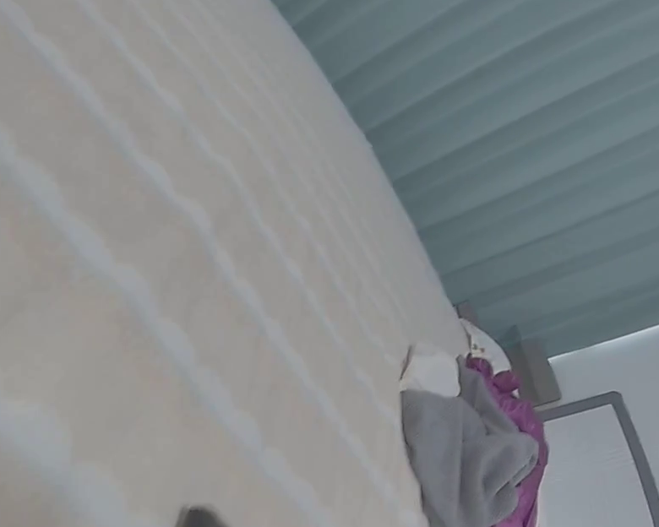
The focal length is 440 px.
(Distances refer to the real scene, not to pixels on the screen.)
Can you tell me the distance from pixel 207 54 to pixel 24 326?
0.351 meters

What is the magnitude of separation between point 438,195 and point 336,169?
1.041 m

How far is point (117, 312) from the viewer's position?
150mm

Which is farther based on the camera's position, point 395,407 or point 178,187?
point 395,407

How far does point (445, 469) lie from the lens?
414 millimetres

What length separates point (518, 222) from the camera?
5.306ft

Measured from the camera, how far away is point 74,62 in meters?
0.202

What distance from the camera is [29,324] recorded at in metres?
0.112

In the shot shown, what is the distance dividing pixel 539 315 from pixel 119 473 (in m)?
1.898

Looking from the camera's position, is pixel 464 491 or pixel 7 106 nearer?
pixel 7 106

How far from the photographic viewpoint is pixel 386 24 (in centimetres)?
137.8

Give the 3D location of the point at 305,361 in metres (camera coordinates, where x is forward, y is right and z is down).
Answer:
(0.278, -0.014, 0.060)

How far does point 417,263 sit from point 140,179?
0.834 m

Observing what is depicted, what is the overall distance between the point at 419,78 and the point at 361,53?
0.190 m

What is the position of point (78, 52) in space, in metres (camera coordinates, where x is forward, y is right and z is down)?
(0.210, -0.122, -0.123)

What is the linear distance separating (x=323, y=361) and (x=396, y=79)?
4.370ft

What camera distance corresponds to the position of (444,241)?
168.4 centimetres

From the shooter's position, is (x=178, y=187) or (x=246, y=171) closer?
(x=178, y=187)

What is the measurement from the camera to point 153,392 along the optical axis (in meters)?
0.148

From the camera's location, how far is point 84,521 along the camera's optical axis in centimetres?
9.8

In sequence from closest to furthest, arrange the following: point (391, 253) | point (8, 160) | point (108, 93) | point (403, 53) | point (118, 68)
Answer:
1. point (8, 160)
2. point (108, 93)
3. point (118, 68)
4. point (391, 253)
5. point (403, 53)

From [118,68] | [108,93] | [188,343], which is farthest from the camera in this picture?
[118,68]

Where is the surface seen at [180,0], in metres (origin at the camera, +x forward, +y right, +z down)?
(0.415, -0.124, -0.272)
